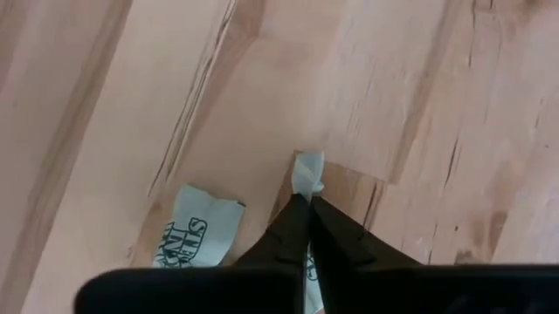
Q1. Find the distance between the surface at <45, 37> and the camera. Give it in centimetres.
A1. 12.4 cm

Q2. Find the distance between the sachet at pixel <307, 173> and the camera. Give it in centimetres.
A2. 11.2 cm

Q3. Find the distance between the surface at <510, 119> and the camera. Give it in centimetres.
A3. 10.8 cm

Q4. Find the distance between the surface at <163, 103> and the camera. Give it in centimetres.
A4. 11.9 cm

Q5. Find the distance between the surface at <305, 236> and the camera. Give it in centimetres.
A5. 7.4 cm

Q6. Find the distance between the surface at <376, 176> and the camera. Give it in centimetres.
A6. 11.1 cm

